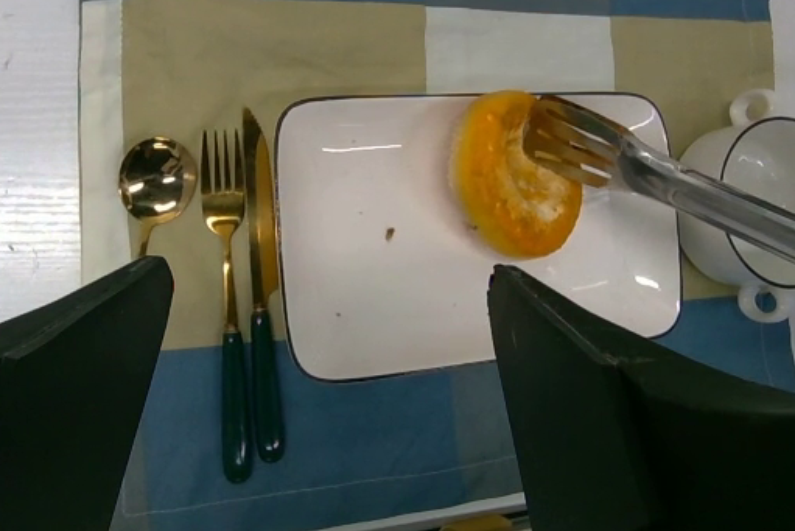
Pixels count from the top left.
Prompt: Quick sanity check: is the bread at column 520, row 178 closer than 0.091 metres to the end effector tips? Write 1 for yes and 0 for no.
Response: 0

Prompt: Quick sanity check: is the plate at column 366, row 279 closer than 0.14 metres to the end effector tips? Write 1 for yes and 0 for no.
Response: 0

